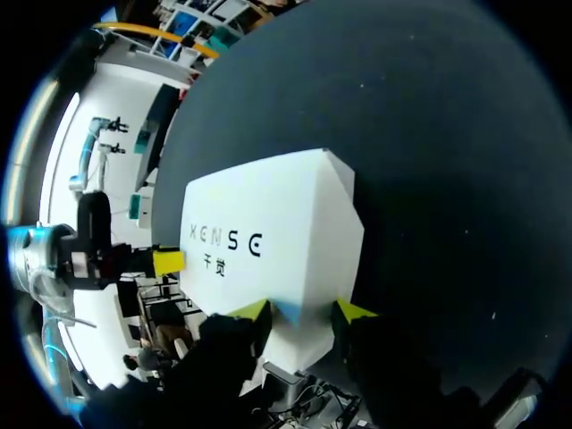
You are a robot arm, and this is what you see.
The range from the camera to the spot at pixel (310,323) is 10 centimetres.
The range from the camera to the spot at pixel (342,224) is 11 centimetres.
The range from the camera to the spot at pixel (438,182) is 9 centimetres.
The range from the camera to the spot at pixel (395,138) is 11 centimetres.
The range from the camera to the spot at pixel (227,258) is 13 centimetres.
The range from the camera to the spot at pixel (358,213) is 13 centimetres.
